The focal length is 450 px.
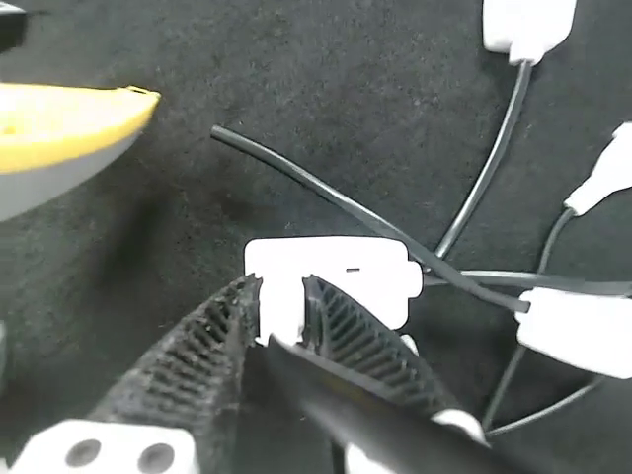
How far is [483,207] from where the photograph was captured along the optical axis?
0.191 m

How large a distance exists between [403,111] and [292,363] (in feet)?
0.426

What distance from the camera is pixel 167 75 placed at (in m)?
0.189

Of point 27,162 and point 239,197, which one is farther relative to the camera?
point 239,197

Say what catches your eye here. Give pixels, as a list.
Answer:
- white outlet block [331,277]

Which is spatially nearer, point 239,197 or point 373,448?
point 373,448

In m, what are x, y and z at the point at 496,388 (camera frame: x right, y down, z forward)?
(0.078, 0.067, 0.190)

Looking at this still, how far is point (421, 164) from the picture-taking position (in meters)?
0.191

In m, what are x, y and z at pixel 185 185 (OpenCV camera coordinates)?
(-0.053, -0.019, 0.188)

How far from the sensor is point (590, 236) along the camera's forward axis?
191 millimetres

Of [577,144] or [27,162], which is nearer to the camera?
[27,162]

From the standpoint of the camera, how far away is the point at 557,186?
0.628ft

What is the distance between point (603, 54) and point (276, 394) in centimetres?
20.2

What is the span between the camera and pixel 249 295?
123 mm

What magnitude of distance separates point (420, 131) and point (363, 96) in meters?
0.028

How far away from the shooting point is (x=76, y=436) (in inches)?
2.95

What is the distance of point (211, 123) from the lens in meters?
0.189
